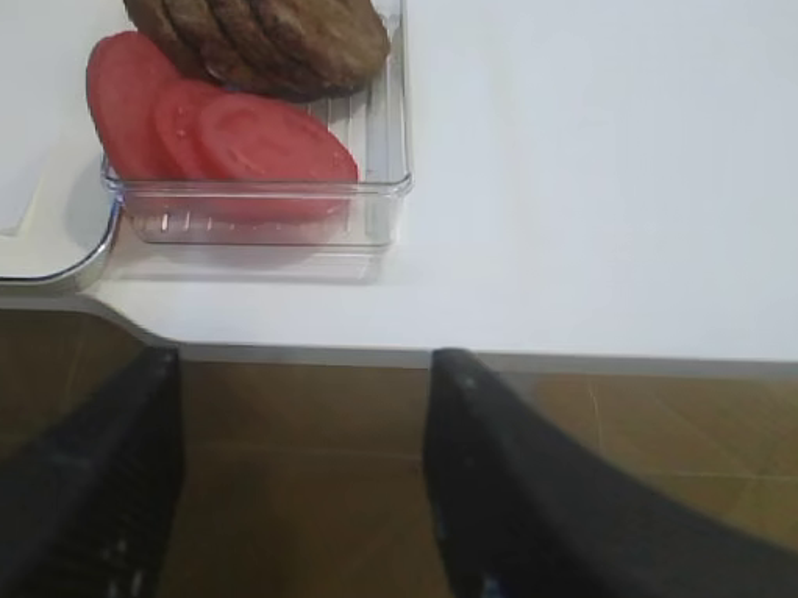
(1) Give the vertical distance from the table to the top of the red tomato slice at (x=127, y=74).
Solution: It reaches 76 millimeters.
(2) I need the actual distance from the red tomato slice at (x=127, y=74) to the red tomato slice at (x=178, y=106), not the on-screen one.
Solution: About 26 millimeters, straight-line.
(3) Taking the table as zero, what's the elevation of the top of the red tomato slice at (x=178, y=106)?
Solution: Its top is 52 millimeters up.
